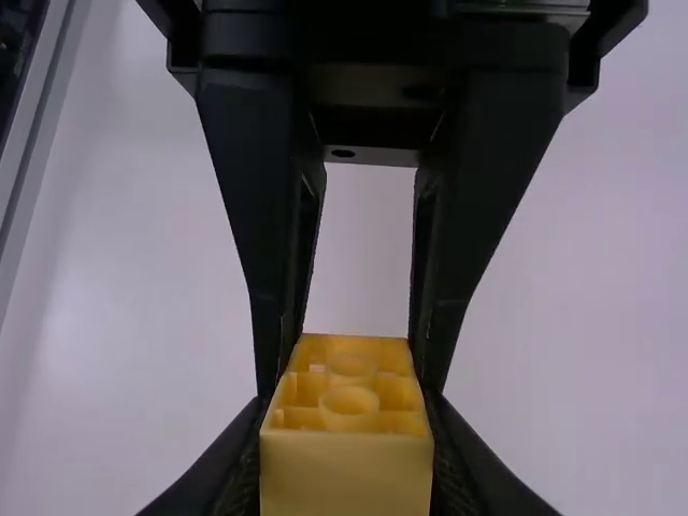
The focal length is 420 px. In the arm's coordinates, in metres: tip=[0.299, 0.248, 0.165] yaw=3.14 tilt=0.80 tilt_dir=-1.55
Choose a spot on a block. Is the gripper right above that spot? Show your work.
Block: at (346, 474)
Going straight down, the gripper lands at: (348, 417)
Gap right in the picture ≈ 0.000 m
Gap up in the picture ≈ -0.010 m
Picture right, in the arm's axes = (cos(yaw), sin(yaw)) = (cos(3.14), sin(3.14)) = (-1.000, 0.002)
Picture up, in the arm's axes = (-sin(yaw), cos(yaw)) = (-0.002, -1.000)
Move = gap right × picture right + gap up × picture up = 0.000 × (-1.000, 0.002) + (-0.010) × (-0.002, -1.000) = (0.000, 0.010) m
New position = tip + move = (0.299, 0.248) + (0.000, 0.010) = (0.299, 0.258) m
Length of the move = √(0.000² + 0.010²) = 0.010 m
Lined up (within 0.02 m)? 0.010 < 0.02, so yes
